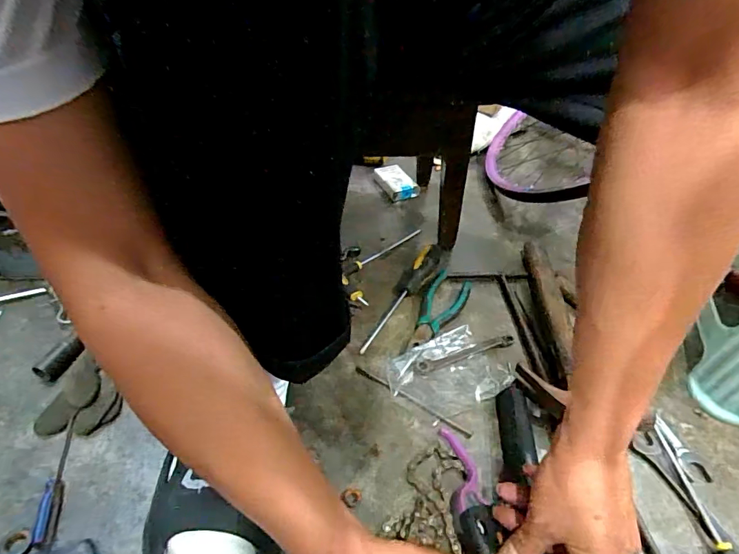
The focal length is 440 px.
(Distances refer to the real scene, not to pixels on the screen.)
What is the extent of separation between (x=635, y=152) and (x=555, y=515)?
25.4cm

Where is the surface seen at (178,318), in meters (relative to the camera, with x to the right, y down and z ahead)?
(-0.115, 0.025, 0.260)

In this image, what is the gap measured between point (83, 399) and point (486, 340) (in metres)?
0.491

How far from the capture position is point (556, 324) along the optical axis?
58.1 cm

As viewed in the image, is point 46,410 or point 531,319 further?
point 531,319

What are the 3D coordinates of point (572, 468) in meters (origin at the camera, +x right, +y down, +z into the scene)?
(0.144, 0.137, 0.316)

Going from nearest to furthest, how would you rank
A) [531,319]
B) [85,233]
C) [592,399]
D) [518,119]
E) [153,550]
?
[85,233] → [592,399] → [153,550] → [531,319] → [518,119]

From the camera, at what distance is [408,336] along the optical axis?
23.44 inches

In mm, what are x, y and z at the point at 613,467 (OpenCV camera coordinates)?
(166, 130, 304)

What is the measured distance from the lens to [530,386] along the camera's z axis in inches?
20.33

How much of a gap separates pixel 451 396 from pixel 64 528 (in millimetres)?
407

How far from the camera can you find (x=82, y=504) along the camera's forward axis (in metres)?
0.407

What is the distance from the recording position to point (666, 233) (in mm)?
257

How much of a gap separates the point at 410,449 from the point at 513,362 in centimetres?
18.7

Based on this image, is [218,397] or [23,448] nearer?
[218,397]

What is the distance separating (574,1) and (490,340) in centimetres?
39.2

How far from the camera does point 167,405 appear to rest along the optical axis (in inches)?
10.15

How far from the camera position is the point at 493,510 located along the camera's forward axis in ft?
1.295

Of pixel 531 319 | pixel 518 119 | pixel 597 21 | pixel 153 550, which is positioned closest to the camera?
pixel 153 550

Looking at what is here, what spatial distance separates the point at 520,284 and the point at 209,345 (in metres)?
0.532

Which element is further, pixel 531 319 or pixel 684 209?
pixel 531 319

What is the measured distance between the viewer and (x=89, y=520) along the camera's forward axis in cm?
39.7

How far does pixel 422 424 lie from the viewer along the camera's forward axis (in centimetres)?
49.9
